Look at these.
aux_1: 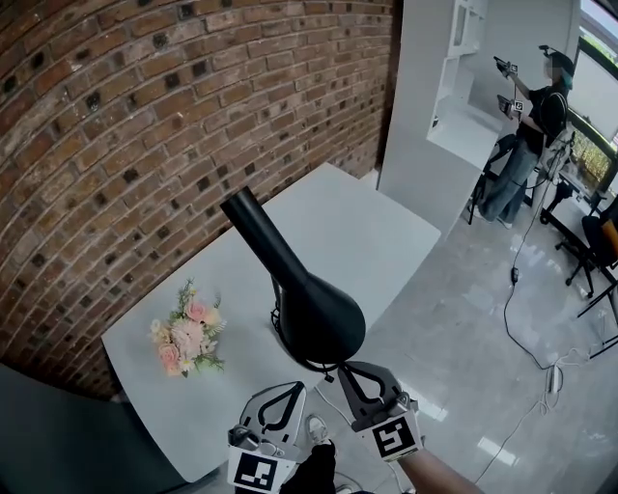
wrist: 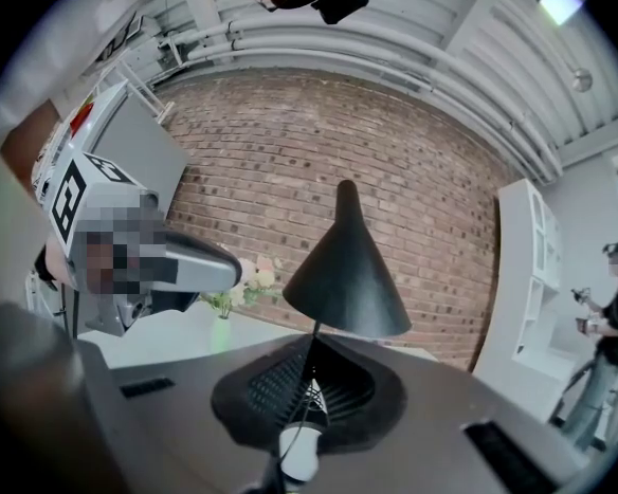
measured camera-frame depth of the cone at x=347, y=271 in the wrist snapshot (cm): 16.1
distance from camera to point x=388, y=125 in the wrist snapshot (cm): 83.0
